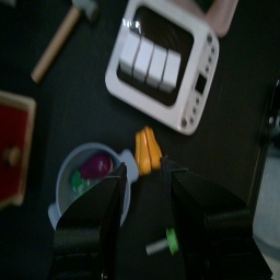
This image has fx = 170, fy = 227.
Operator: How far from the camera would you say the worktop at (x=66, y=122) is?
(A) 349 millimetres
(B) 652 millimetres
(C) 187 millimetres
(D) 1218 millimetres
Robot: (A) 349 millimetres
Operator: depth of the small wooden mallet at (x=56, y=46)
(A) 704 millimetres
(B) 338 millimetres
Robot: (B) 338 millimetres
Operator: What's the as-the-crow-flies distance from the worktop at (x=66, y=122) to the small wooden mallet at (x=56, y=46)?
(A) 64 millimetres
(B) 113 millimetres
Robot: (B) 113 millimetres
